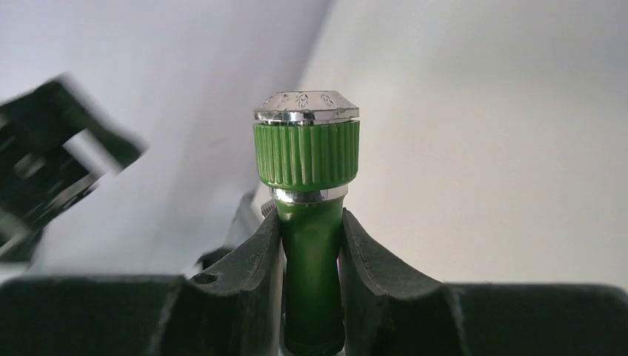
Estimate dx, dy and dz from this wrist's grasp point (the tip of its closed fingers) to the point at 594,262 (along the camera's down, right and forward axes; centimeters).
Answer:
(5.2, 22.6, 10.6)

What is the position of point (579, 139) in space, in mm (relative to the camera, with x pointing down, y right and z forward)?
(-35, 236, 284)

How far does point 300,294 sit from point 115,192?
768 mm

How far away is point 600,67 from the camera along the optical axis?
28.4 centimetres

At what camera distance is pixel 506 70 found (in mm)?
355

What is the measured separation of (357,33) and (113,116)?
0.531m

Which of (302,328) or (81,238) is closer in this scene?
(302,328)

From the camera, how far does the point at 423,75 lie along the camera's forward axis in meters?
0.456

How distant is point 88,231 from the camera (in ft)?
2.417

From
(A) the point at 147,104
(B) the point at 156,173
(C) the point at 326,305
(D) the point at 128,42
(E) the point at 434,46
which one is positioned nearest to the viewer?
(C) the point at 326,305

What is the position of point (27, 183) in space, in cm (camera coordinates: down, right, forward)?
(0.5, -25.0, 27.3)

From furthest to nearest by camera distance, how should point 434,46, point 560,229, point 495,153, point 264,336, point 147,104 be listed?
1. point 147,104
2. point 434,46
3. point 495,153
4. point 560,229
5. point 264,336

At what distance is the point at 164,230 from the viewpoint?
817 millimetres

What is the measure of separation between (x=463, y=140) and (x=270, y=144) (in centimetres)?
33.7

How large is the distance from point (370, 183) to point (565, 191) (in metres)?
0.249

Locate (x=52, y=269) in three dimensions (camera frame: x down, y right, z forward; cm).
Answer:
(21.4, -61.9, 74.1)

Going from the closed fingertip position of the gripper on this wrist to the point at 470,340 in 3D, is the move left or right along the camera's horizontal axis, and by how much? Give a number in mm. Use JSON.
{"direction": "right", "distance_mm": 17}

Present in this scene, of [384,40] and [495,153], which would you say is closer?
[495,153]

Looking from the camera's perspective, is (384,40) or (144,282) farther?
(384,40)

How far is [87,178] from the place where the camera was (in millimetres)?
303

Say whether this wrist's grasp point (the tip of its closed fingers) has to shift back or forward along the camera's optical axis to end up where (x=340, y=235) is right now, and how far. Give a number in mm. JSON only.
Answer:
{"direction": "back", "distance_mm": 28}

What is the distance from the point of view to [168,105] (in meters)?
0.702

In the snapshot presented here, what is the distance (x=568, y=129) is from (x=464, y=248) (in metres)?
0.151

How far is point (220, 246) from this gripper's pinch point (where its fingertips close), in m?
0.825

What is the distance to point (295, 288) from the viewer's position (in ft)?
0.364

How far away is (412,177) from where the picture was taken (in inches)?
16.85

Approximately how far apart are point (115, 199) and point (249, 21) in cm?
51.1
